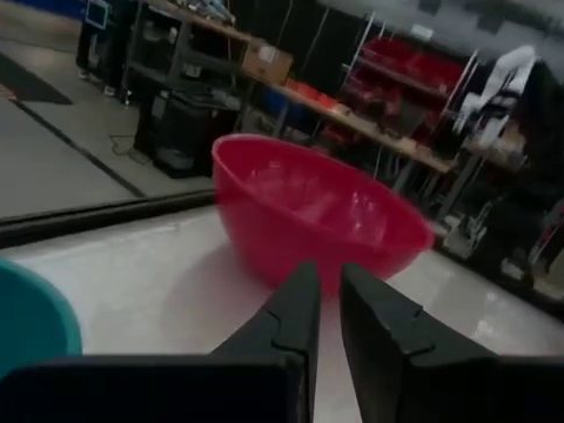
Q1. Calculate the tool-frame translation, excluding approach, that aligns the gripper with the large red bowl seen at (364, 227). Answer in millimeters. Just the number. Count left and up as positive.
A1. [-67, -120]

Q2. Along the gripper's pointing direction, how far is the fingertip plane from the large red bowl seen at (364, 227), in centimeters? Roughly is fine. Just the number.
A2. 34

